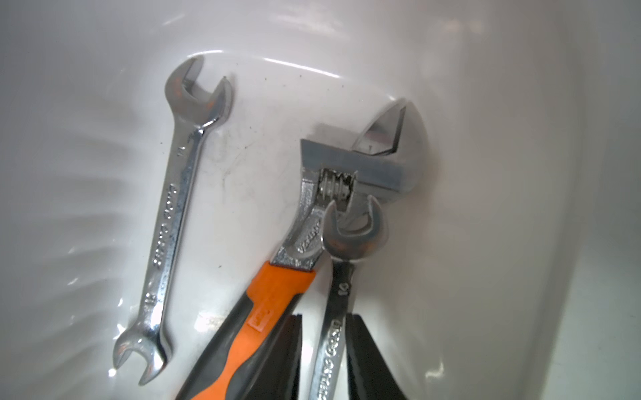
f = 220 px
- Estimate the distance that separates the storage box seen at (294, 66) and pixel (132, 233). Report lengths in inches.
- About 4 in.
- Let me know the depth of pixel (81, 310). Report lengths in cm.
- Its depth is about 11 cm.
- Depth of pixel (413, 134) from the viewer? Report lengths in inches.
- Depth: 4 in.
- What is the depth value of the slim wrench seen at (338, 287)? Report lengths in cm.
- I'd estimate 11 cm.
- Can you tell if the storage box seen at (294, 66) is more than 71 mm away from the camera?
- Yep.
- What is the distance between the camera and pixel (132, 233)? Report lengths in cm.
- Roughly 11 cm from the viewpoint.
